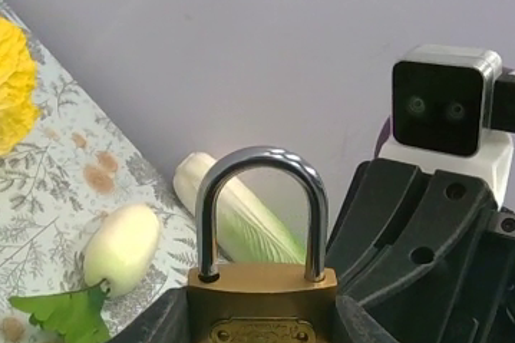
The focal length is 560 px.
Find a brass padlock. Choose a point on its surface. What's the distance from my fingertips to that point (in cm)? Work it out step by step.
Where the fingertips would meet: pixel (261, 305), depth ≈ 14.9 cm
Brass padlock: pixel (260, 317), depth ≈ 13.8 cm
Forward = object depth - fingertip depth = 13.8 - 14.9 = -1.1 cm
Right of the fingertips ≈ 0.0 cm
Down from the fingertips ≈ 0.2 cm
Total distance = √(forward² + right² + down²) = √((-1.1)² + 0.0² + 0.2²) = 1.1 cm
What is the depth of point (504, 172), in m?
0.246
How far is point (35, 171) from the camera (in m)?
0.550
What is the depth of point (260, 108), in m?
0.701
